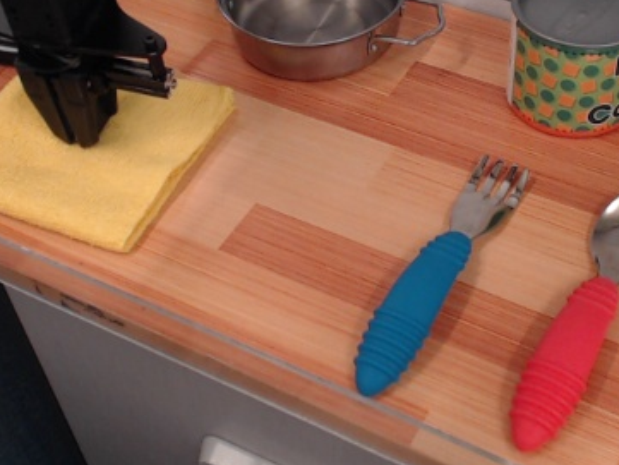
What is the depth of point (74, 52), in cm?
45.9
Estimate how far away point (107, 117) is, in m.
0.503
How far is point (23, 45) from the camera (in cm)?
46.4
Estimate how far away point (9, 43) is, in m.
0.472
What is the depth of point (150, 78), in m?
0.459
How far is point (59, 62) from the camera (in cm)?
46.8
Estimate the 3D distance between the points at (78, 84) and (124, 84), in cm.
2.0
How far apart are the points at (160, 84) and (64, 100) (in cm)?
6.1
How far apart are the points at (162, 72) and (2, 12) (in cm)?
7.5
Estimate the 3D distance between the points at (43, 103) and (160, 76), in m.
0.063
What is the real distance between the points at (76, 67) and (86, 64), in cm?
0.5
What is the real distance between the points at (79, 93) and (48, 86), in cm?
2.0
